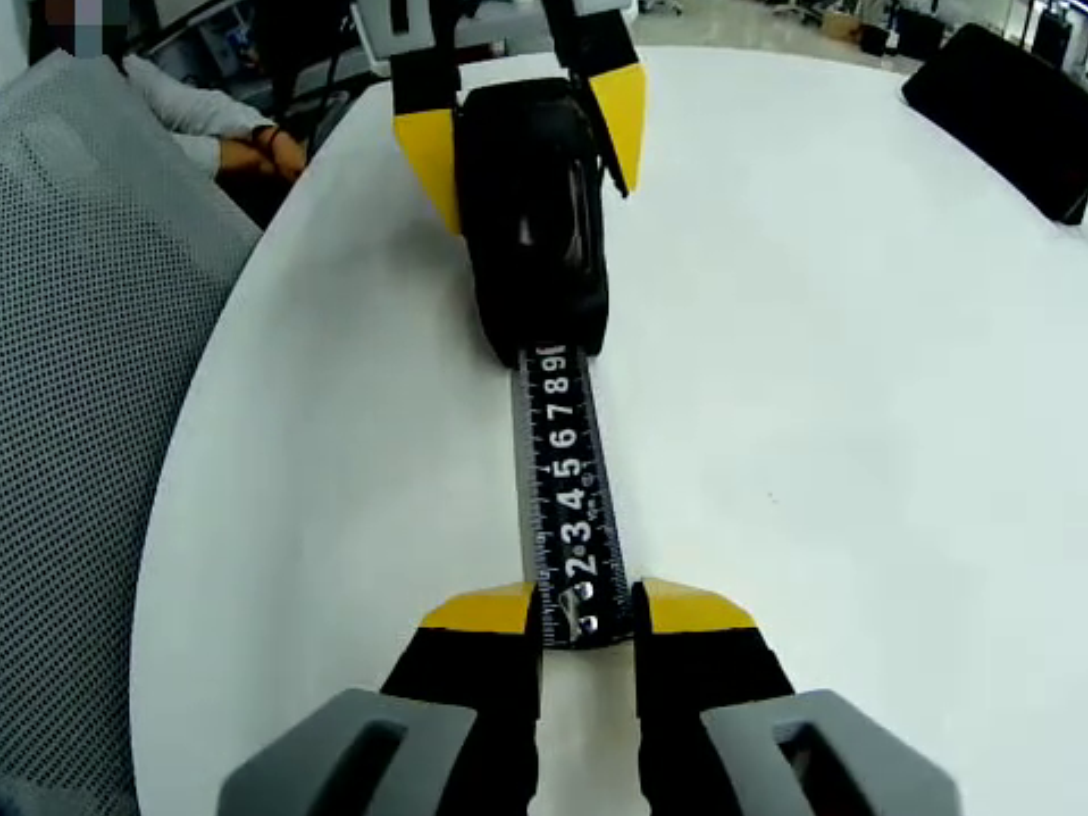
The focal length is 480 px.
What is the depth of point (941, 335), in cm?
17.3
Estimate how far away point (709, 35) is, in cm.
294.3
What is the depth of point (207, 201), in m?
0.228
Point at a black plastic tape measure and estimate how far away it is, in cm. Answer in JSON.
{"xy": [582, 583], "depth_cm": 11.8}
